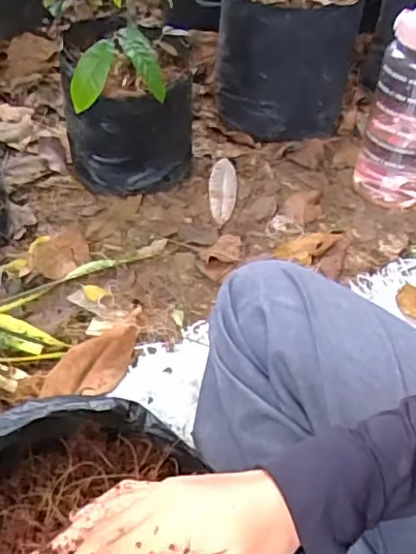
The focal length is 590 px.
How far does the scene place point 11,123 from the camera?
3.240 ft

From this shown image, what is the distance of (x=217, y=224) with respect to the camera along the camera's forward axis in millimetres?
853

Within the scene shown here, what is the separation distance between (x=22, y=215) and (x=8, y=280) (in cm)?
14.4

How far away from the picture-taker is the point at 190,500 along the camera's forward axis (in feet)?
1.085

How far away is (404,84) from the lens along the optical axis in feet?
2.580

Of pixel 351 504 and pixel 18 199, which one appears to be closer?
pixel 351 504

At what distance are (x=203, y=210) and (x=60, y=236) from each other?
0.692ft

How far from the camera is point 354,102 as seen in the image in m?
1.127

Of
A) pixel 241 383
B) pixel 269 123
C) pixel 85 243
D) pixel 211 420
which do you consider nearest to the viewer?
pixel 241 383

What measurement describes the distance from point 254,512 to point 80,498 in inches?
7.37

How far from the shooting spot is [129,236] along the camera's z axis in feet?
2.711

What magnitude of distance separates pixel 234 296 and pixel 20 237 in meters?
0.376

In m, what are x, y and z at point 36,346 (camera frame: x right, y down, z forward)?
(-0.192, 0.078, 0.667)

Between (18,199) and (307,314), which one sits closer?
(307,314)

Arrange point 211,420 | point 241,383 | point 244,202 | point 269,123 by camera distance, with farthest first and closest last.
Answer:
point 269,123 > point 244,202 > point 211,420 > point 241,383

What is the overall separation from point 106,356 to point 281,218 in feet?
1.161

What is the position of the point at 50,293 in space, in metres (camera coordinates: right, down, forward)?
(-0.198, 0.020, 0.740)

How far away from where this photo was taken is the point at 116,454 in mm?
529

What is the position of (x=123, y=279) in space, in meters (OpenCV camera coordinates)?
(-0.110, 0.003, 0.772)

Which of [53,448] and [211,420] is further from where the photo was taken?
[211,420]

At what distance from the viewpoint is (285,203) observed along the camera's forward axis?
89.8cm

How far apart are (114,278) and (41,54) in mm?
652

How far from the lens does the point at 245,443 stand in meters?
0.518
